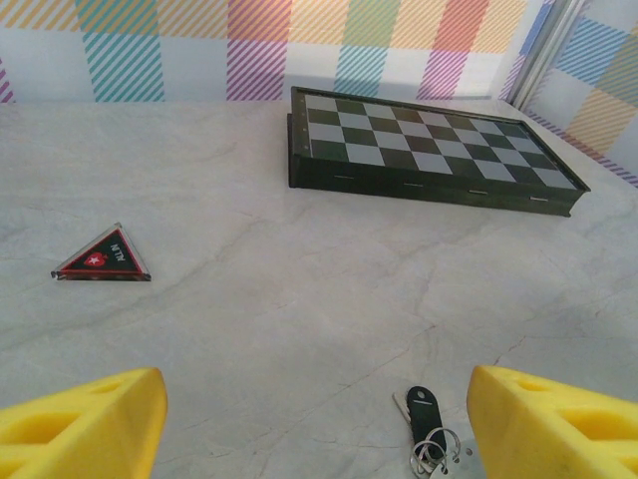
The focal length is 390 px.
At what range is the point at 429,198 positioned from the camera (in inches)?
17.87

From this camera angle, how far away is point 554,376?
1.005ft

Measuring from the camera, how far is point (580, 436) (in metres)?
0.06

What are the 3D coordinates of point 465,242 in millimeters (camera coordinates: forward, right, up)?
(414, 161, -2)

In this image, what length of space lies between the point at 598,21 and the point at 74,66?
830 millimetres

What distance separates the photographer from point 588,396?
0.242 feet

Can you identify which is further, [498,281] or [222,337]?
[498,281]

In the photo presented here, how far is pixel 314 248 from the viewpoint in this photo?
1.208 ft

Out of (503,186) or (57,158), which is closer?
(57,158)

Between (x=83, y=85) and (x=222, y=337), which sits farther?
(x=83, y=85)

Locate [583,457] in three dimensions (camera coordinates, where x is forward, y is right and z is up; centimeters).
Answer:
(5.7, 4.0, -3.2)

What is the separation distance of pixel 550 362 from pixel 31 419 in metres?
0.35

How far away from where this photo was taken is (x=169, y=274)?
12.44 inches

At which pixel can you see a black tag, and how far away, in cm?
(424, 409), 26.6 cm

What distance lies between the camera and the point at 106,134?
448 millimetres

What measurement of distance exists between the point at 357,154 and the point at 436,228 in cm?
11.7

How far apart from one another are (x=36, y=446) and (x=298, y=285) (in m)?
0.27

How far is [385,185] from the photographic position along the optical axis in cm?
43.8
